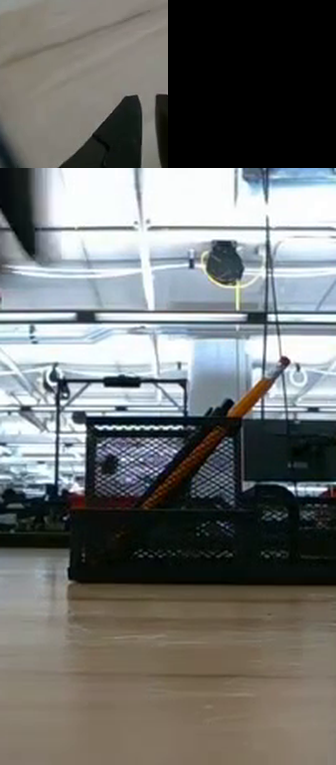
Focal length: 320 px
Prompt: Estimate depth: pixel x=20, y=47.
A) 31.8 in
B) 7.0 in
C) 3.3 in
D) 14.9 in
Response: B

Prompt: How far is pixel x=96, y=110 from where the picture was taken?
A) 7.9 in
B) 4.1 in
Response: A

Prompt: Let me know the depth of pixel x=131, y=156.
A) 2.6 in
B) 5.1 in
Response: A

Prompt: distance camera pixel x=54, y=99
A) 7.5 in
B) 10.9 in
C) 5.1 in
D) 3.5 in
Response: A

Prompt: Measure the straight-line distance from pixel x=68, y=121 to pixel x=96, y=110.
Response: 0.7 in.

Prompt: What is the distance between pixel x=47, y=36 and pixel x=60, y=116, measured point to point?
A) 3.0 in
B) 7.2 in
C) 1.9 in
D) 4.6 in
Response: C

